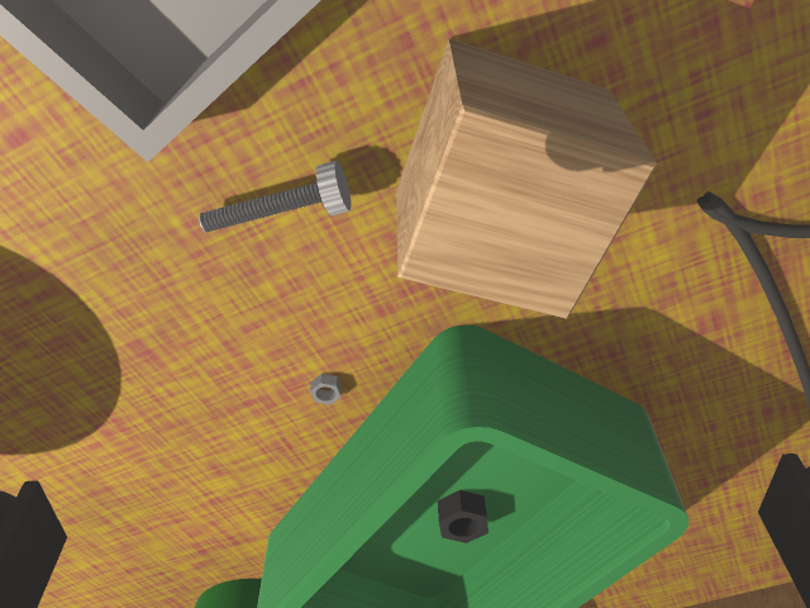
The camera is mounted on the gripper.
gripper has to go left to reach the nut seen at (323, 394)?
Yes.
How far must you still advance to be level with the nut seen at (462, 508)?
Still 0.110 meters.
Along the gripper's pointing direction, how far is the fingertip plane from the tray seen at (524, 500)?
About 0.119 meters, forward only.
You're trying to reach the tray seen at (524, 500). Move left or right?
Looks like right.
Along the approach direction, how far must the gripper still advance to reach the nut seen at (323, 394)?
Roughly 0.119 meters.
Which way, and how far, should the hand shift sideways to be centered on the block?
My estimate is 0.025 meters right.
